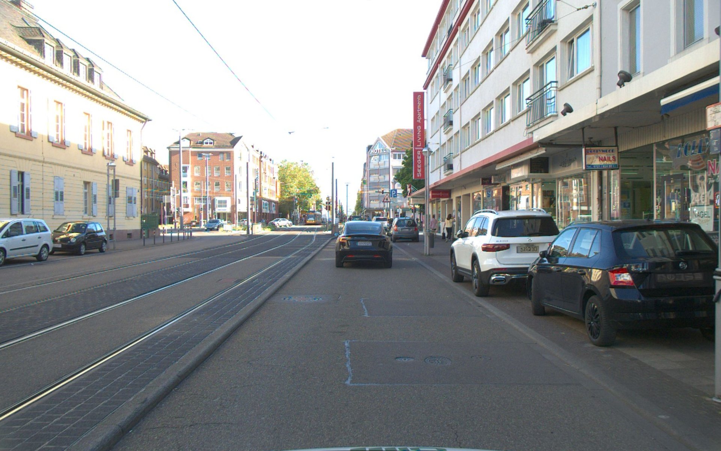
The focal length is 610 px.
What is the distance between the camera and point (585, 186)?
19.2 m

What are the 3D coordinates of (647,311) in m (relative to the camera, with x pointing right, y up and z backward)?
(3.18, -0.96, -6.84)

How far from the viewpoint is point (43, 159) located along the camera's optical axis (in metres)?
31.9

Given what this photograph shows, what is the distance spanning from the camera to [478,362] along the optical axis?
655cm

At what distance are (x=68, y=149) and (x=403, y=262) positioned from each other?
76.4 feet

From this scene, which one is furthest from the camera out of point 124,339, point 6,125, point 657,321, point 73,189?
point 73,189

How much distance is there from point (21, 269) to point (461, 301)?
632 inches

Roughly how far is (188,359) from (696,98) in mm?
7664

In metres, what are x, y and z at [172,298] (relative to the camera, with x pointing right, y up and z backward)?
(-3.52, -1.33, -10.98)

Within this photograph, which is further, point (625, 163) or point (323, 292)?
point (625, 163)

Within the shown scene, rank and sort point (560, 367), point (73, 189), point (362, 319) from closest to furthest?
1. point (560, 367)
2. point (362, 319)
3. point (73, 189)

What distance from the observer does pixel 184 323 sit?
328 inches

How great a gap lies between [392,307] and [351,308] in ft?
2.35

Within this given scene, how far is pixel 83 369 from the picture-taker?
584cm

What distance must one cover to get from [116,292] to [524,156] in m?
12.5

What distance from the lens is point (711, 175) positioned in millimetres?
13172

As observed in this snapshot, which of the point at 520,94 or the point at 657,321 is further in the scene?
the point at 520,94

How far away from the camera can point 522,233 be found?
11.5 metres

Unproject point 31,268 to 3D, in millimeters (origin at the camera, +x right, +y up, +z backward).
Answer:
(-11191, -1503, -20259)

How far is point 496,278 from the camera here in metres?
11.6

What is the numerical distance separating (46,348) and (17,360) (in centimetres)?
58

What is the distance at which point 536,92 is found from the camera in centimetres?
2198
